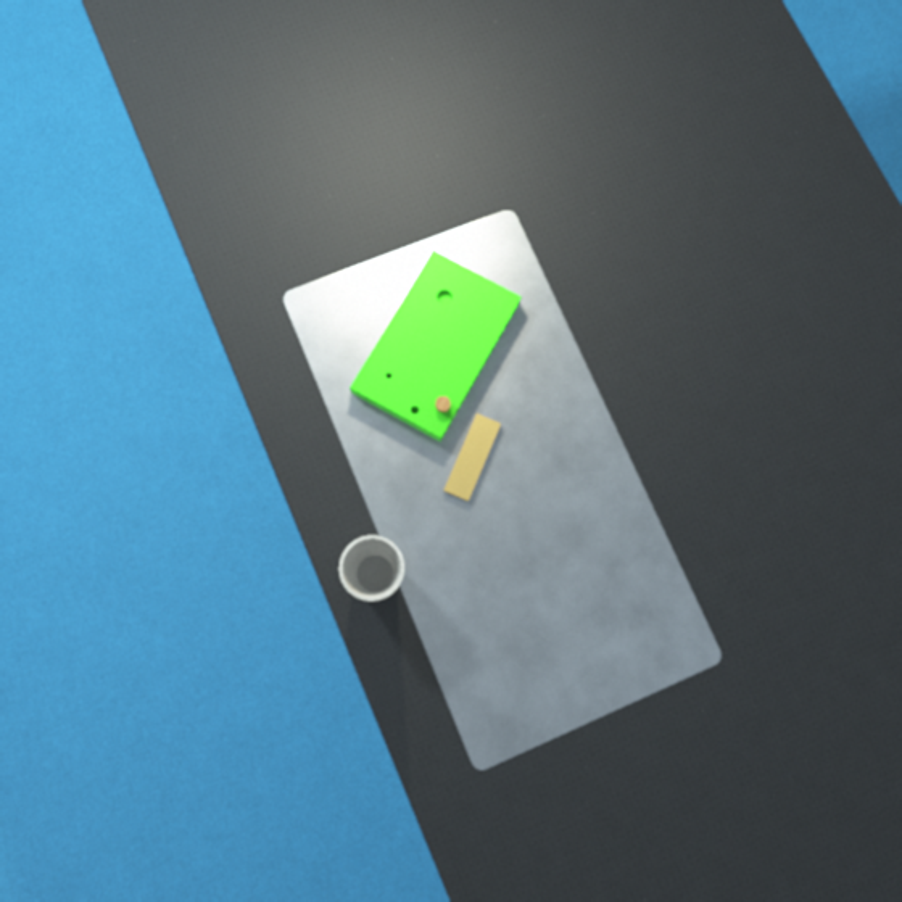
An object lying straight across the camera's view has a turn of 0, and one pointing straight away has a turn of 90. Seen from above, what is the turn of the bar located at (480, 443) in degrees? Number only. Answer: 67
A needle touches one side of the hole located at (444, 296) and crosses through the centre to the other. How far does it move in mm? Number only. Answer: 20
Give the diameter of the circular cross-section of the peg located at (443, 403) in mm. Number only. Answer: 19
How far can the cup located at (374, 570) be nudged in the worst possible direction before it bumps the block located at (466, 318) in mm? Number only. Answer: 152
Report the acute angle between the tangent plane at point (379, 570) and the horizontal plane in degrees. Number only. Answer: 0
